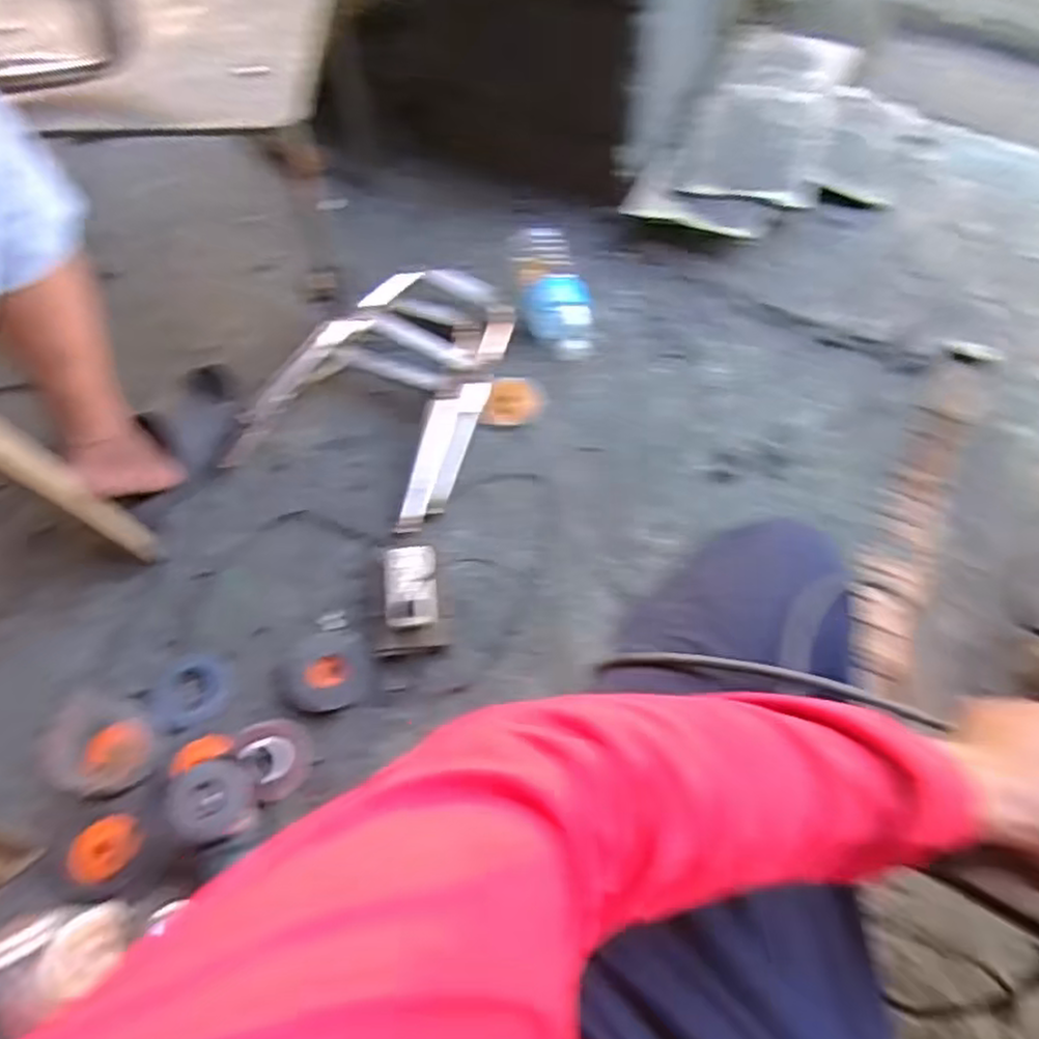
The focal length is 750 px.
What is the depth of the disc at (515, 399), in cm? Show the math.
Edges: (484, 405), (543, 405)
Real size ≈ 8.9 cm
Size in the image = 543 - 484 = 59 px
Distance from the camera = focal length * real size / size in the image = 750 * 8.9 / 59 = 113.1 cm
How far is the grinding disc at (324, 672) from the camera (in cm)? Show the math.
Edges: (278, 672), (370, 672)
Real size ≈ 11.8 cm
Size in the image = 370 - 278 = 92 px
Distance from the camera = focal length * real size / size in the image = 750 * 11.8 / 92 = 96.2 cm
